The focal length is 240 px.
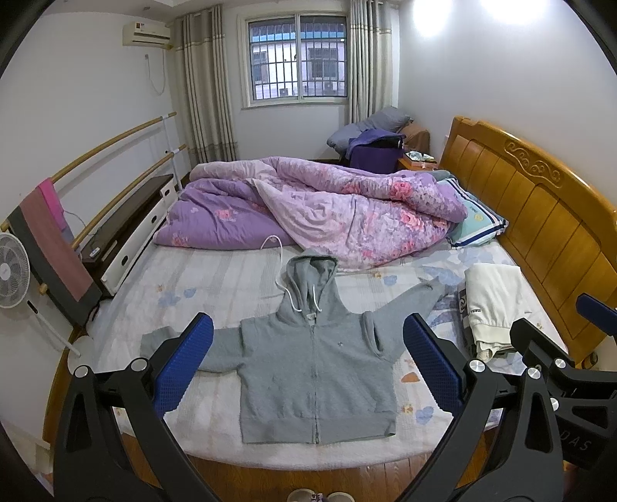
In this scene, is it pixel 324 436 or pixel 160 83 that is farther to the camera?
pixel 160 83

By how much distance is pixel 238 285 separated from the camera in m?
0.929

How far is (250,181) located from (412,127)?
1988 millimetres

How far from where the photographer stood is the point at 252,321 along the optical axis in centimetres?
71.6

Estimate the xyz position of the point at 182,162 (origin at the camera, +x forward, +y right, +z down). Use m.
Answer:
(3.295, -2.156, -1.452)

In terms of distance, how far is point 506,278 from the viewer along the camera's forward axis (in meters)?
0.582

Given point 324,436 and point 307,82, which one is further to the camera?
point 307,82

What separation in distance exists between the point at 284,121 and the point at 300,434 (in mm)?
3782

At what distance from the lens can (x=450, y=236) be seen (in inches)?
39.63

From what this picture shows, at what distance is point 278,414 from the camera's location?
0.465 metres

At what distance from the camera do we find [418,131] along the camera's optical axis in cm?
202.8

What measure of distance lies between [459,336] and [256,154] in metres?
3.826

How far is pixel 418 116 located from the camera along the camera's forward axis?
224.3 centimetres

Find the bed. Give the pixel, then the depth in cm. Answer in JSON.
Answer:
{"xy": [216, 270], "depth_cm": 99.8}

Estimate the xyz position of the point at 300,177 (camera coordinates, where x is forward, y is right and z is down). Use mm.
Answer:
(1355, -69, -432)

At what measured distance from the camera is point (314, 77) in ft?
9.790

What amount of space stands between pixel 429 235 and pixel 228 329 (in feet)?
2.837

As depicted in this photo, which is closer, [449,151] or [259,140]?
[449,151]
